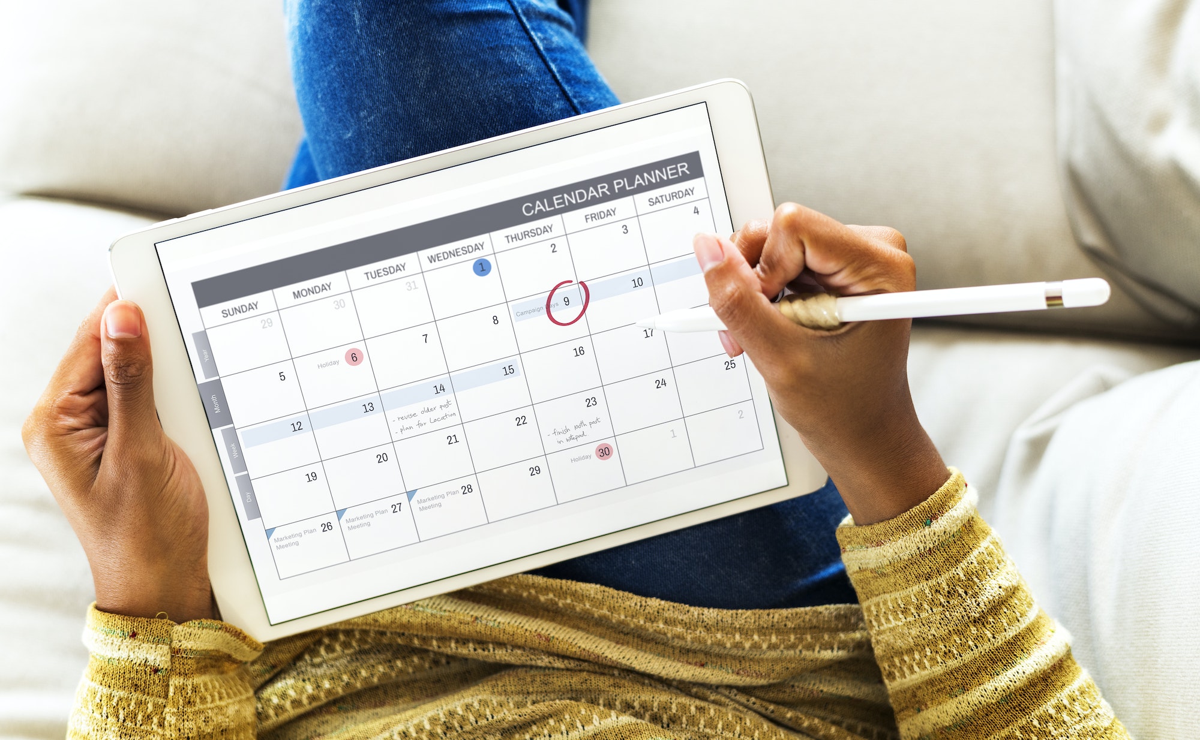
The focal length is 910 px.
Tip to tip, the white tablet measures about 26.7 cm.
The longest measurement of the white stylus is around 15.3 cm.
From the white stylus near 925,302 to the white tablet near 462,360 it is 18.7 cm.
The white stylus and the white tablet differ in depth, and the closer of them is the white stylus.
